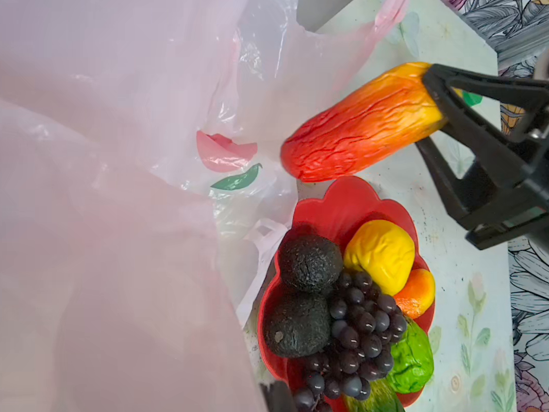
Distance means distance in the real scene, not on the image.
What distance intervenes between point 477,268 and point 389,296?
0.316 metres

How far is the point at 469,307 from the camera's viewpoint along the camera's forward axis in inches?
22.13

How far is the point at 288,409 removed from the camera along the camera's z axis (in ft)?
0.267

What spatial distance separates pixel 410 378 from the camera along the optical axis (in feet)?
1.242

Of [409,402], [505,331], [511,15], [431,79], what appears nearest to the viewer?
[431,79]

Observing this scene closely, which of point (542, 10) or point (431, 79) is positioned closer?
point (431, 79)

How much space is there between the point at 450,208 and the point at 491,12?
27.07 inches

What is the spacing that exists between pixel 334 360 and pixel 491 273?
0.433m

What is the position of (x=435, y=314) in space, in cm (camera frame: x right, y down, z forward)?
(23.5, 14.9, 50.8)

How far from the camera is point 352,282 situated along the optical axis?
36.8cm

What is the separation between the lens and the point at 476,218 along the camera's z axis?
22.0cm

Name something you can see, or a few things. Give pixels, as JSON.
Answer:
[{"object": "green leaf", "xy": [238, 180]}]

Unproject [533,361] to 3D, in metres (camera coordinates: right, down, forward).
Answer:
(0.507, 0.286, 0.681)

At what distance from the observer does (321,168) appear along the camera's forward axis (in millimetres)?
237

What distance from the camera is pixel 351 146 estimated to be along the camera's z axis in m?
0.227

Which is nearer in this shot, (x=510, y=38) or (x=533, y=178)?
(x=533, y=178)

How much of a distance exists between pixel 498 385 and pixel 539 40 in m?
0.650

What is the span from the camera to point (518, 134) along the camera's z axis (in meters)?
0.203
